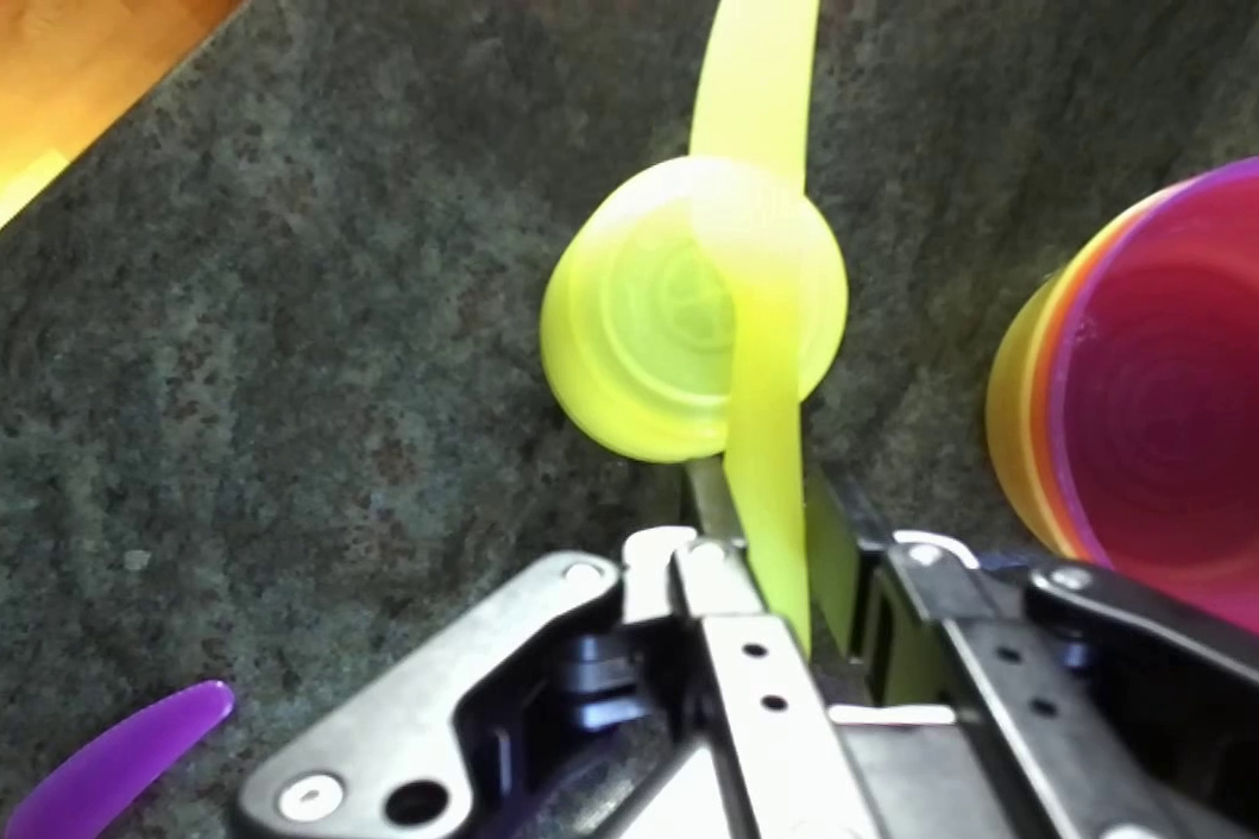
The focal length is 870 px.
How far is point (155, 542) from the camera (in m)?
0.252
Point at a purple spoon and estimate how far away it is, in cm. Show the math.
Position in the image: (111, 762)
Opposite edges: (89, 742), (139, 795)
Size in pixels = √((139 − 89)² + (795 − 742)²) = 73 px
Physical size ≈ 2.1 cm
Depth = focal length × physical size / size in pixels = 870 × 2.1 / 73 = 25.0 cm
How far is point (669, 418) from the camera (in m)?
0.183
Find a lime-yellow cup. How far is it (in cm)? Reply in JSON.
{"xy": [686, 306], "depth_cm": 17.5}
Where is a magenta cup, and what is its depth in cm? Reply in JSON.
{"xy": [1228, 405], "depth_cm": 24.8}
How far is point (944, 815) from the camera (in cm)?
8.3
